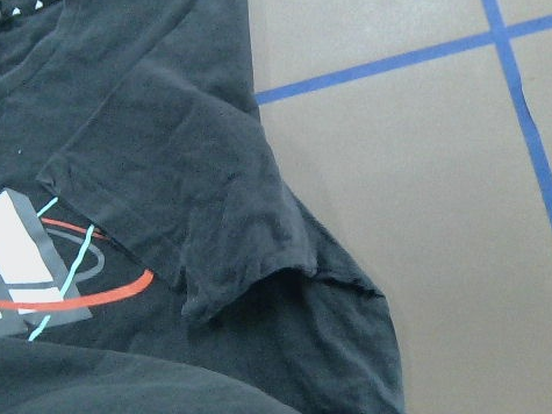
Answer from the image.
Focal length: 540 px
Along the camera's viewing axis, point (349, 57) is 40.4 cm out.
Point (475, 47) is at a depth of 38.9 cm.
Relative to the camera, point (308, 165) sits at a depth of 39.0 cm.
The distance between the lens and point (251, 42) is 42.2 cm.
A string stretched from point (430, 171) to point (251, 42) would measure 17.0 cm.
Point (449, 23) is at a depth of 39.7 cm.
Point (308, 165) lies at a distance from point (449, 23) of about 14.5 cm.
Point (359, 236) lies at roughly 37.1 cm from the camera.
